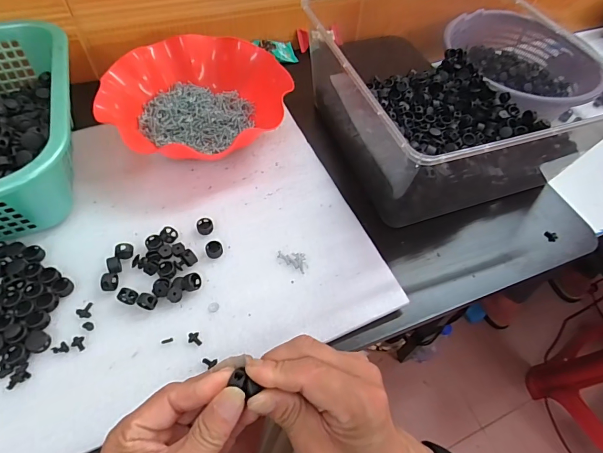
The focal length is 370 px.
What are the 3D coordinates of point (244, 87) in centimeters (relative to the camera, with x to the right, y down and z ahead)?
(-8.3, -20.3, 53.6)

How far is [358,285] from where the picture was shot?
38.6cm

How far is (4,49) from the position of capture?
18.87 inches

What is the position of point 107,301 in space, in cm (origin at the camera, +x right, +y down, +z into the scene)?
(-18.5, 7.1, 36.8)

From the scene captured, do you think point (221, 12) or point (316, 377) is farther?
point (221, 12)

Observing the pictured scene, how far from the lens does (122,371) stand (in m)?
0.34

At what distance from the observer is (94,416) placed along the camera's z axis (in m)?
0.32

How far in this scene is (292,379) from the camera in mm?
239

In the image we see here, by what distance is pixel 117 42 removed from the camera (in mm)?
552

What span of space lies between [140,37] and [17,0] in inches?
5.76

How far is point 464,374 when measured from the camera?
3.694 ft

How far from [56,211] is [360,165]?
1.137 ft

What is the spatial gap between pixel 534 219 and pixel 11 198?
1.900ft

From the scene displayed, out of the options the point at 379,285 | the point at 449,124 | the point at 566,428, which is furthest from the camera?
the point at 566,428

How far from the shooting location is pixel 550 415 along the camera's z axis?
1.04 m

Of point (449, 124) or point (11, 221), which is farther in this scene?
point (449, 124)

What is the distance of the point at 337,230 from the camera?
42.1cm

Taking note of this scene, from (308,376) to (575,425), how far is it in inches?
45.11

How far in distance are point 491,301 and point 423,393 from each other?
1.188ft

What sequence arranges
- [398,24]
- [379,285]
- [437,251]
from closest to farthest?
[379,285]
[437,251]
[398,24]

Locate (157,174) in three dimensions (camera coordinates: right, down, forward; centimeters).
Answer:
(-17.7, -6.5, 46.3)

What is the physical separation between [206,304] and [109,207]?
0.17 m

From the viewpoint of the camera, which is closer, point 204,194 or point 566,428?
point 204,194
